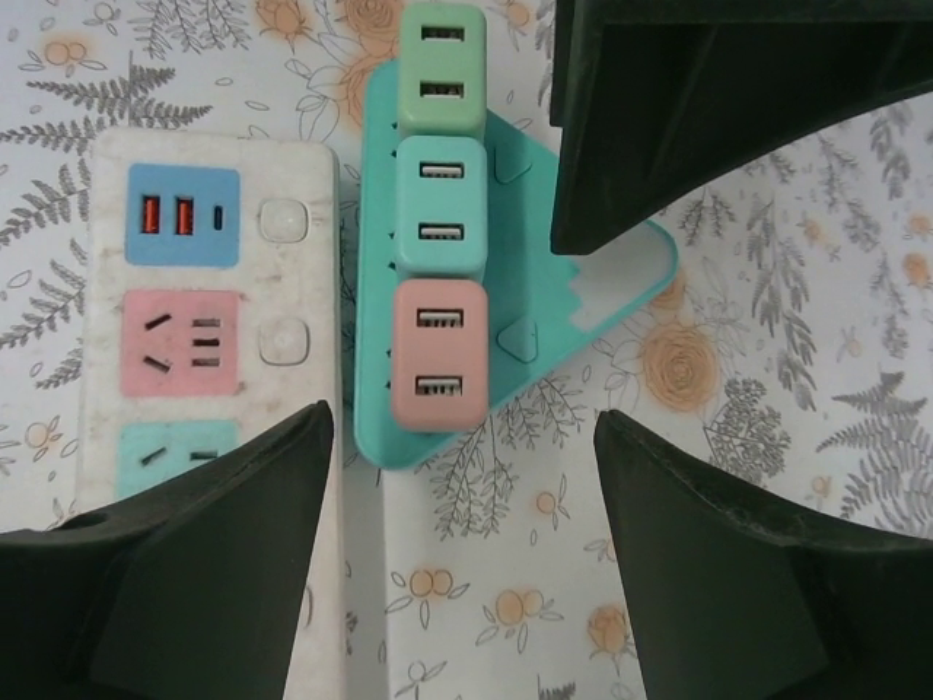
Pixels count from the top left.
Q1. If this picture were projected onto a screen, which side would the white power strip be on for the audience in front: left or right? Answer in JSON.
A1. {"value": "left"}

Q2. To swap the places of the teal plug at (442, 181) and the white power strip, which way in the image must the white power strip move, right or left? Answer in JSON.
A2. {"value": "right"}

